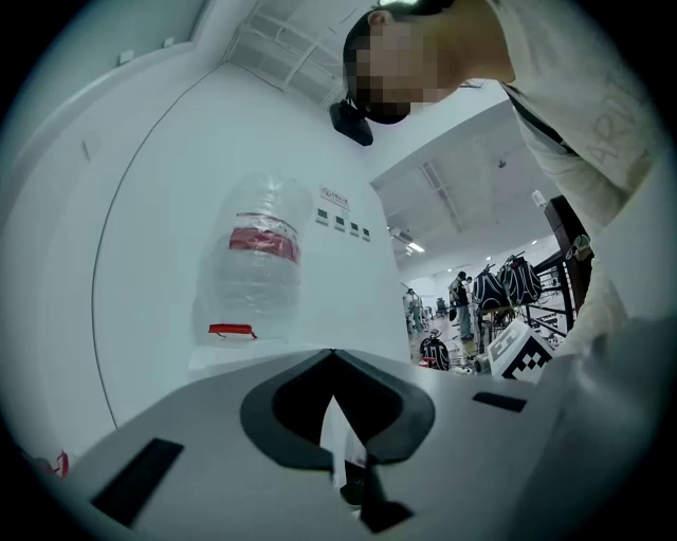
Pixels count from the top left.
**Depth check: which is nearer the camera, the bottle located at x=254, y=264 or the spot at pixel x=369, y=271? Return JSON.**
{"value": "bottle located at x=254, y=264"}

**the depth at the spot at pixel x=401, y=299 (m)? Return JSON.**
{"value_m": 1.37}

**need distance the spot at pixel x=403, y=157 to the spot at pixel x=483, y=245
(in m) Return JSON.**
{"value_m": 5.29}

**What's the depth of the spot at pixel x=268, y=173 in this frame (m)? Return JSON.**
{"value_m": 0.41}

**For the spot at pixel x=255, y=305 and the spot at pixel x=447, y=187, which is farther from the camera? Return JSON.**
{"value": "spot at pixel x=447, y=187"}

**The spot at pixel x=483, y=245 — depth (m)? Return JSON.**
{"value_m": 4.36}

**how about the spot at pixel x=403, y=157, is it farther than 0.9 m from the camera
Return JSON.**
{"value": true}

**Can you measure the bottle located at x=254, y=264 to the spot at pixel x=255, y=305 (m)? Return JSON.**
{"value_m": 0.09}

